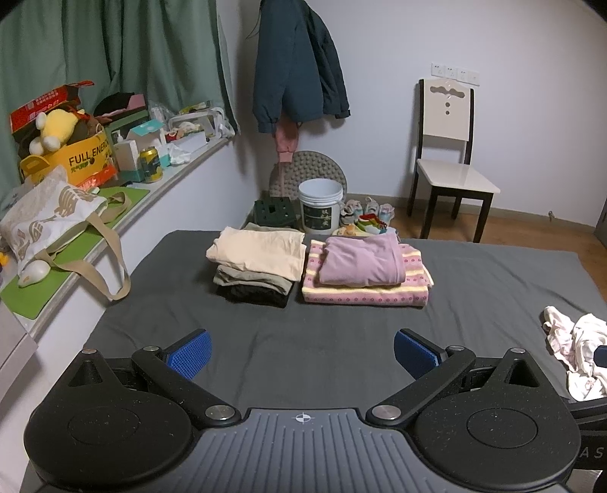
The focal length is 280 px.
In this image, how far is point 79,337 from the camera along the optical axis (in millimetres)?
499

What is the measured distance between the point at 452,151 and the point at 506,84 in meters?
0.672

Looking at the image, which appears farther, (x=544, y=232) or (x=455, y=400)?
(x=544, y=232)

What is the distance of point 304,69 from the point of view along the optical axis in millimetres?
1083

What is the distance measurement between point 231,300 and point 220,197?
79.4 cm

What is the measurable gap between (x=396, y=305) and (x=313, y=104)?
1072mm

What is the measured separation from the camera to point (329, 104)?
1.347 meters

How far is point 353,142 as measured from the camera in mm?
1640

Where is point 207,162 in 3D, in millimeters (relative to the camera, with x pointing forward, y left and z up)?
(1102, 394, 436)

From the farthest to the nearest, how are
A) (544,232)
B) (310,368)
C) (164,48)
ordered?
(544,232), (164,48), (310,368)

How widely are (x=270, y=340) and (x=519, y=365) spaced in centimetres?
49.1

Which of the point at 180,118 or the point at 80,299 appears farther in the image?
the point at 180,118

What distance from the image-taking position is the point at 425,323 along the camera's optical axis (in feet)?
1.784

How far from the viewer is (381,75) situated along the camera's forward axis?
1354 millimetres

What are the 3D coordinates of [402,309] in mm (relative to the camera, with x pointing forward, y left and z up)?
(577, -214, -92)

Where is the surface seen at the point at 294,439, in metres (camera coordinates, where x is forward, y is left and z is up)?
(0.054, 0.001, -0.038)

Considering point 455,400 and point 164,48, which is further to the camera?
point 164,48

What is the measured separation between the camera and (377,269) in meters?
0.558

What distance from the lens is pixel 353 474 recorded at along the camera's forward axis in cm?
4.3

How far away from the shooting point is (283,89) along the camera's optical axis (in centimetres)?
107.1

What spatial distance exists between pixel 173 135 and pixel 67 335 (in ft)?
2.953

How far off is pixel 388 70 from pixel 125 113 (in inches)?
56.29

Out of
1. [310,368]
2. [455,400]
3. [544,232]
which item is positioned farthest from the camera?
[544,232]
